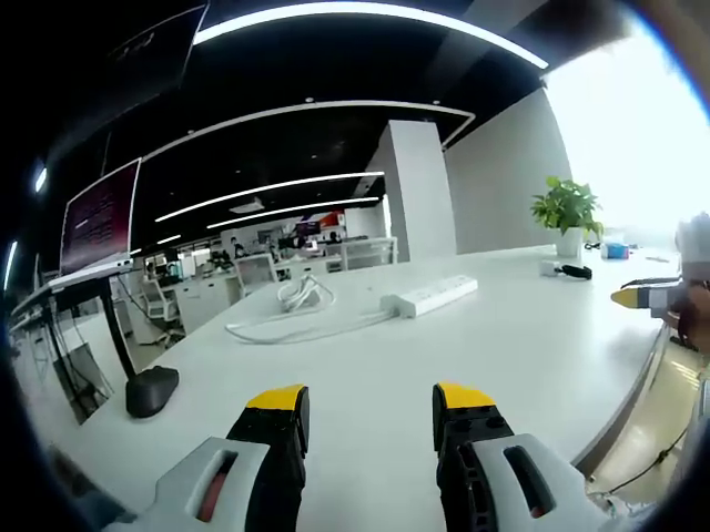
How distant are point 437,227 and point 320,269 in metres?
1.641

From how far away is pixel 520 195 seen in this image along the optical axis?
2.209 m

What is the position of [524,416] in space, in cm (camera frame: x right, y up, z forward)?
(11.8, -10.2, 12.1)

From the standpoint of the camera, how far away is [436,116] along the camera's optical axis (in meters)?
2.680

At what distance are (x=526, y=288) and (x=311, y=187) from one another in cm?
509.9

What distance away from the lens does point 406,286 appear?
0.585m

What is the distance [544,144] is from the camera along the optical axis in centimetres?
162.6

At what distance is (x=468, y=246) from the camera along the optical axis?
3.492 meters

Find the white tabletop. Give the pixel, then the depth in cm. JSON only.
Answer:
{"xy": [521, 345], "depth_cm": 21.9}

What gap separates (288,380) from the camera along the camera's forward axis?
0.226m

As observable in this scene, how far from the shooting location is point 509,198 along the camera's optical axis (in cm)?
240.8

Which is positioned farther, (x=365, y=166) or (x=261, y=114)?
(x=365, y=166)

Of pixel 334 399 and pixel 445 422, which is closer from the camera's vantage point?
pixel 445 422

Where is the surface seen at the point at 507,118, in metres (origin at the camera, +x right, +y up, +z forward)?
(1.757, 1.976, 1.979)

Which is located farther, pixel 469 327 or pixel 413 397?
pixel 469 327

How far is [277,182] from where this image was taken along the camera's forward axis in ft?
14.142

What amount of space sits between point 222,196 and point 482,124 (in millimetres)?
4894

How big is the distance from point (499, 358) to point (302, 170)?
4.766 meters
